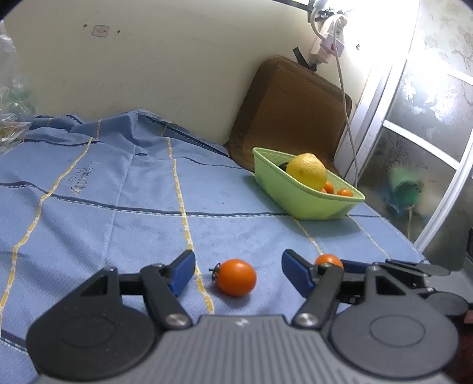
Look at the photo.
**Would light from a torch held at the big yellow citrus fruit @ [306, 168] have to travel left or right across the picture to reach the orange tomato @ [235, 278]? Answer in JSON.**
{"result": "left"}

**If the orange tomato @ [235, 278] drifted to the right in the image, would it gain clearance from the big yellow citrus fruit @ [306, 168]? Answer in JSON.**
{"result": "no"}

